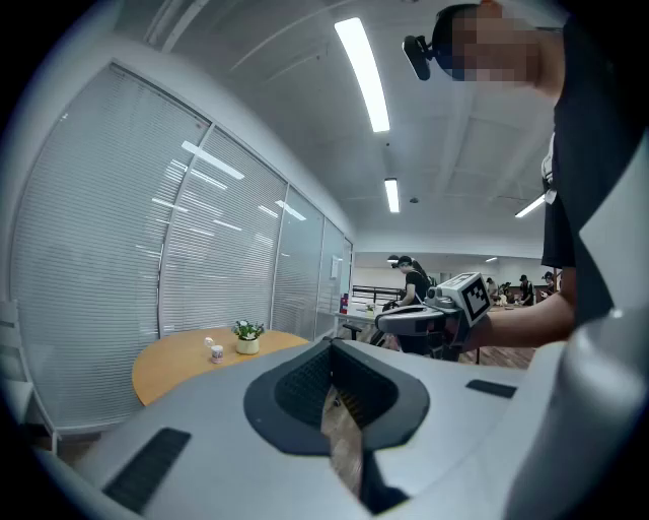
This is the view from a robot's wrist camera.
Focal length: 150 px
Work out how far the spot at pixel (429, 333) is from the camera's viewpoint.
Approximately 19.8 centimeters
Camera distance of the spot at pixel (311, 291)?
Approximately 249.6 centimeters
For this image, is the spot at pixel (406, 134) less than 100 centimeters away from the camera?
No
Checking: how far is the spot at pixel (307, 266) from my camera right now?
Approximately 237.1 centimeters
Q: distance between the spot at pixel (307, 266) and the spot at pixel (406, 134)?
Approximately 288.4 centimeters
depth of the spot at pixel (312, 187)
Approximately 244.2 centimeters
